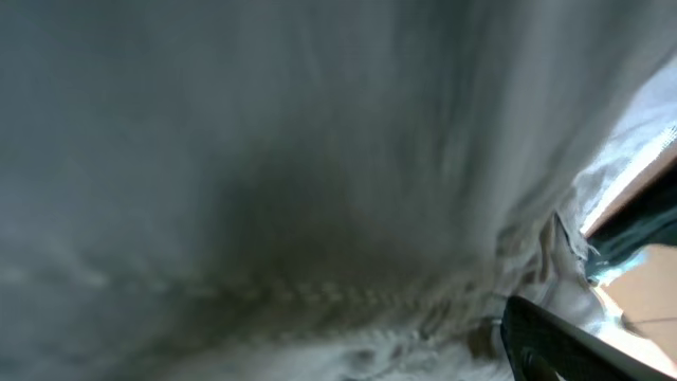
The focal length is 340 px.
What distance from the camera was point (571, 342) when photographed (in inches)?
2.68

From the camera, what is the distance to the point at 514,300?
3.55 inches

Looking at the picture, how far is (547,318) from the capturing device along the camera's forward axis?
0.077 meters
